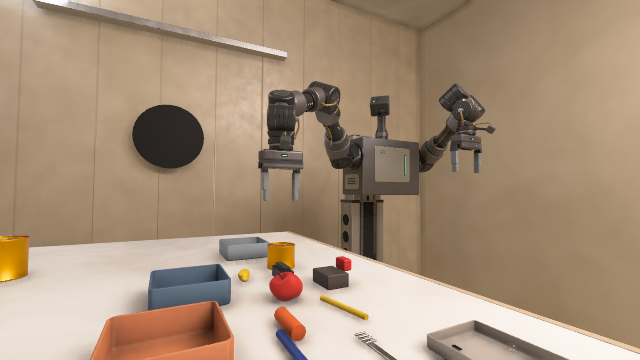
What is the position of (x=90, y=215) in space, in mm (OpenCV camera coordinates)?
(-1198, 185, 1561)

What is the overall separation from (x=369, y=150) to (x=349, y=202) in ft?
1.080

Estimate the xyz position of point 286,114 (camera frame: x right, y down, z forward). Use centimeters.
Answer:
(-8.6, -16.8, 76.6)

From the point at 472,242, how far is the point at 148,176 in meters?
2.207

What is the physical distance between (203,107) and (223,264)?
1301 millimetres

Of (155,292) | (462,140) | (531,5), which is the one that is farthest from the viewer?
(531,5)

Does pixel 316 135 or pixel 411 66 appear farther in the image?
pixel 411 66

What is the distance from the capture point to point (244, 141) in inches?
76.57

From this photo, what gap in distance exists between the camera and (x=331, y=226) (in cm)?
223.0

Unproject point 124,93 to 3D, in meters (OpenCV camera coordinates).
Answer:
(-1.075, -0.476, 1.645)

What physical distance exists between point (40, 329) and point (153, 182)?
1.390 metres

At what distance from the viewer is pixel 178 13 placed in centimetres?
178.2

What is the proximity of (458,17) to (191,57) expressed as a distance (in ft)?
6.616

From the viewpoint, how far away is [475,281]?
2175 mm

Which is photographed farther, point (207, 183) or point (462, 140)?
point (207, 183)

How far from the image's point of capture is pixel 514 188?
1.948 m

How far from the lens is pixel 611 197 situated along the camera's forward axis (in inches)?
60.07

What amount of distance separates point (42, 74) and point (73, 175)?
51.7 centimetres

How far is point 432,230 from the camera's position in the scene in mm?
2531

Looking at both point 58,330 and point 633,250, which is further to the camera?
point 633,250

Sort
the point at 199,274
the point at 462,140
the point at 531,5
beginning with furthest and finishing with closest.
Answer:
the point at 531,5 → the point at 462,140 → the point at 199,274

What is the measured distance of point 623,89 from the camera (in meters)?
1.495

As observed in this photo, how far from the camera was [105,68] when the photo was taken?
1608 millimetres
